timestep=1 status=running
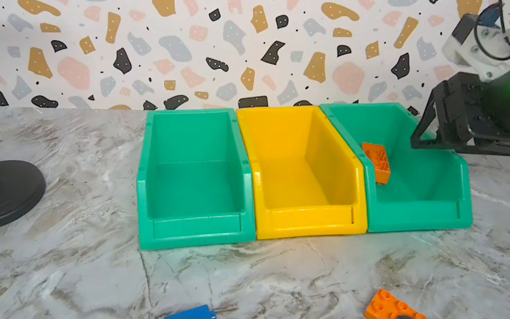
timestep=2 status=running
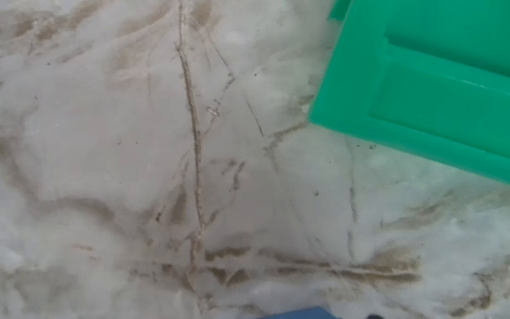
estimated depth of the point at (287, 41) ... 14.8 centimeters.
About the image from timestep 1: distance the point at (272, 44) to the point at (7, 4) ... 45.6 centimeters.
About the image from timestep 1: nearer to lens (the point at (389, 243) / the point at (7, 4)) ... The point at (389, 243).
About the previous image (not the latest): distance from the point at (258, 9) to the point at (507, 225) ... 44.3 centimeters.
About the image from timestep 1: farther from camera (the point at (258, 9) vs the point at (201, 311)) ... The point at (258, 9).
